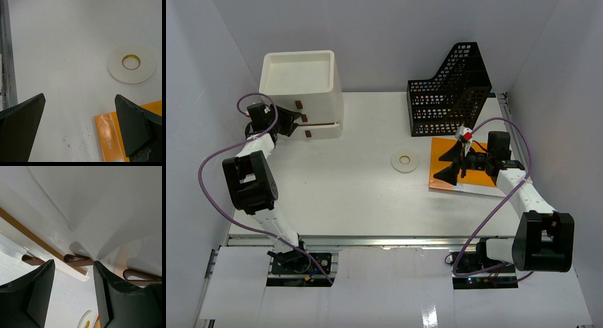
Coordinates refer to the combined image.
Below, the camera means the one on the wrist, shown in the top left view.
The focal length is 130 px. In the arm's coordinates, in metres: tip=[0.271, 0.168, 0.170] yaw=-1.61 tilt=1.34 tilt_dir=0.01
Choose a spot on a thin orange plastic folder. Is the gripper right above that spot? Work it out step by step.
Thin orange plastic folder: pixel (108, 141)
Where the gripper would land: (95, 119)
Offset right in the image ~ 0.026 m
Offset up in the image ~ -0.042 m
Image right, in the arm's axes = (cos(yaw), sin(yaw)) = (cos(-1.61), sin(-1.61)) = (-0.039, -0.999)
Image up, in the arm's axes = (-sin(yaw), cos(yaw)) = (0.999, -0.039)
Move = offset right * image right + offset up * image up = 0.026 * (-0.039, -0.999) + (-0.042) * (0.999, -0.039) = (-0.043, -0.024) m
New position = tip + move = (0.271, 0.168) + (-0.043, -0.024) = (0.228, 0.144) m
Length of the move = sqrt((-0.043)**2 + (-0.024)**2) = 0.049 m
Lined up (within 0.02 m)? 0.049 >= 0.02, so no
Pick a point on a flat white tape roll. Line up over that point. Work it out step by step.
Flat white tape roll: pixel (132, 64)
Where the gripper would land: (95, 119)
Offset right in the image ~ 0.094 m
Offset up in the image ~ 0.130 m
Image right, in the arm's axes = (cos(yaw), sin(yaw)) = (cos(-1.61), sin(-1.61)) = (-0.039, -0.999)
Image up, in the arm's axes = (-sin(yaw), cos(yaw)) = (0.999, -0.039)
Move = offset right * image right + offset up * image up = 0.094 * (-0.039, -0.999) + 0.130 * (0.999, -0.039) = (0.126, -0.099) m
New position = tip + move = (0.271, 0.168) + (0.126, -0.099) = (0.397, 0.069) m
Length of the move = sqrt(0.126**2 + (-0.099)**2) = 0.160 m
Lined up already (within 0.02 m)? 0.160 >= 0.02, so no
